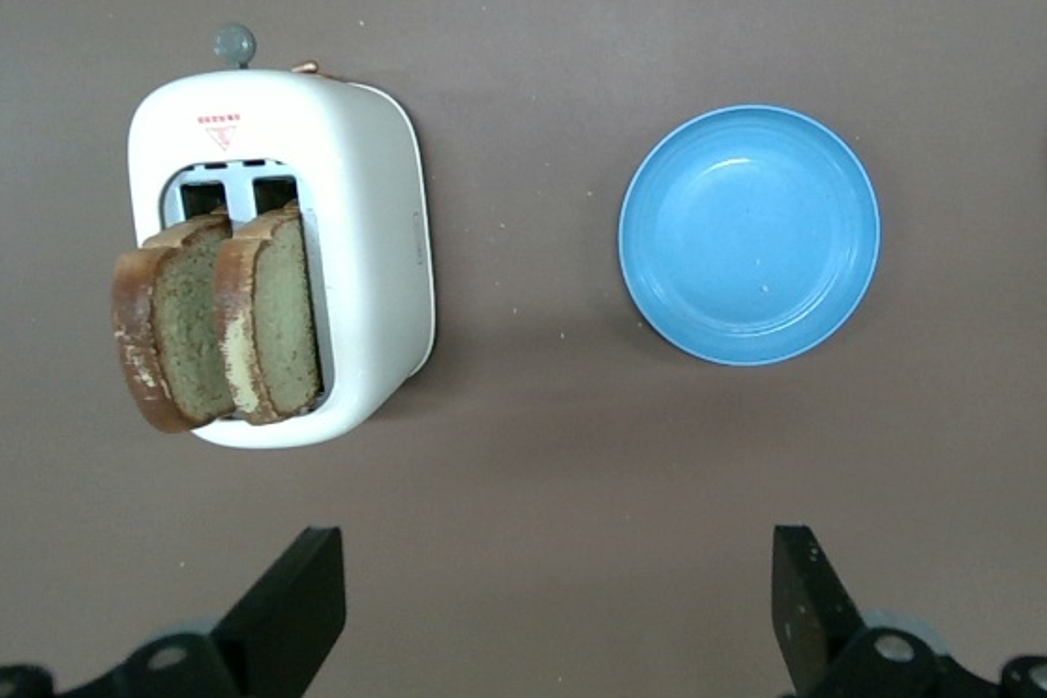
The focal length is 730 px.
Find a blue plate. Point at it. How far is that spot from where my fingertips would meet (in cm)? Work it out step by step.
Where the fingertips would meet: pixel (560, 541), depth ≈ 16.4 cm
Blue plate: pixel (747, 241), depth ≈ 56.5 cm
Forward = object depth - fingertip depth = 56.5 - 16.4 = 40.1 cm
Right of the fingertips ≈ 12.0 cm
Down from the fingertips ≈ -8.2 cm
Distance = sqrt(forward^2 + right^2 + down^2) = sqrt(40.1^2 + 12.0^2 + (-8.2)^2) = 42.7 cm
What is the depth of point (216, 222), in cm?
40.3
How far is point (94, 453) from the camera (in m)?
0.59
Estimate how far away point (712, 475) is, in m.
0.60
